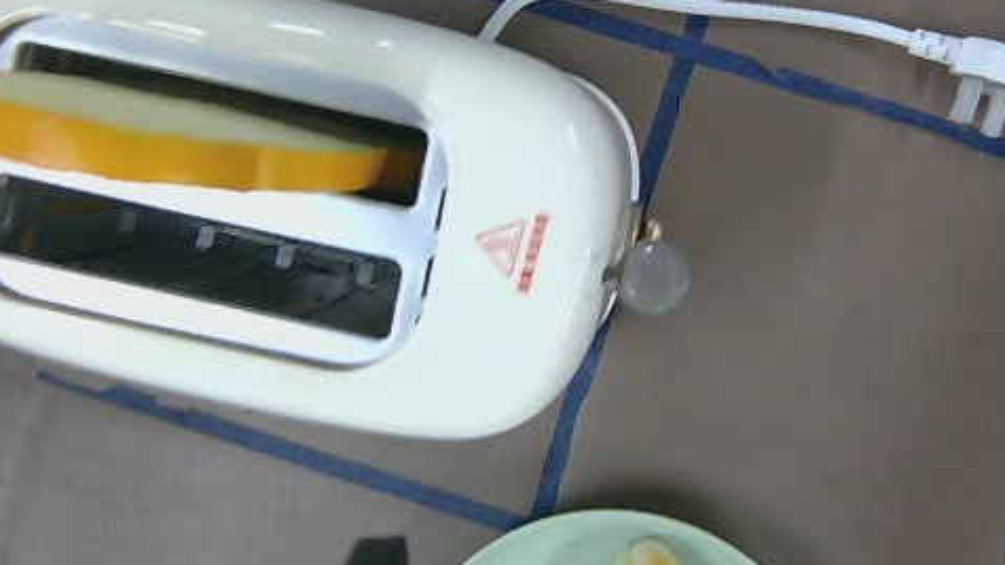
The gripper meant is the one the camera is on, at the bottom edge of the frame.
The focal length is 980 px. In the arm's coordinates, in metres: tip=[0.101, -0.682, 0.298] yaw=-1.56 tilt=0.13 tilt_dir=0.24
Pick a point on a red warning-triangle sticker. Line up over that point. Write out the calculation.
Red warning-triangle sticker: pixel (510, 246)
Going straight down, the gripper lands at: (677, 329)
Offset right in the picture ≈ -0.051 m
Offset up in the picture ≈ 0.046 m
Picture right, in the arm's axes = (cos(yaw), sin(yaw)) = (cos(-1.56), sin(-1.56)) = (0.011, -1.000)
Picture up, in the arm's axes = (-sin(yaw), cos(yaw)) = (1.000, 0.011)
Move = offset right × picture right + offset up × picture up = -0.051 × (0.011, -1.000) + 0.046 × (1.000, 0.011) = (0.045, 0.052) m
Goal = tip + move = (0.101, -0.682) + (0.045, 0.052) = (0.146, -0.630) m
Length of the move = √(0.045² + 0.052²) = 0.069 m
Lined up before moving (within 0.02 m)? 0.069 ≥ 0.02, so no
